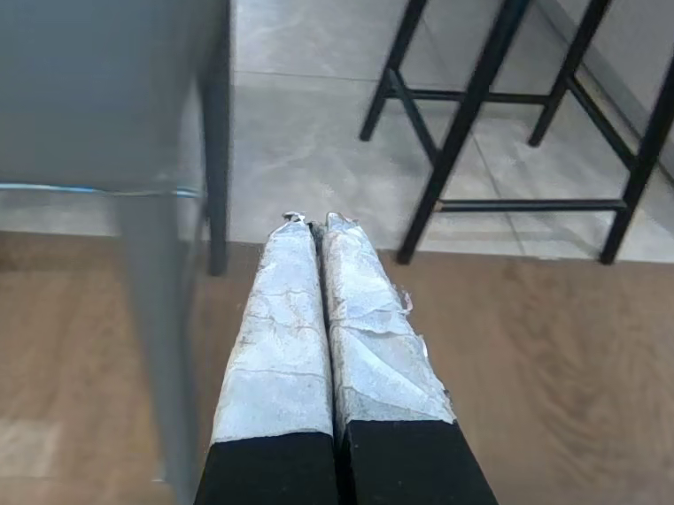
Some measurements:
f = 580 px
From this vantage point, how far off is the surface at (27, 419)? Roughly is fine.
729mm
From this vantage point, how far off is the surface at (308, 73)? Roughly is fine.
1466mm
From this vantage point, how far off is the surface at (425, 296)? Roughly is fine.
1007mm
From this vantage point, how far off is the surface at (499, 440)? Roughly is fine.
841mm
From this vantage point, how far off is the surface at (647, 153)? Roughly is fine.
985mm
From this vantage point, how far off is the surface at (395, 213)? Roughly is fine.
1144mm
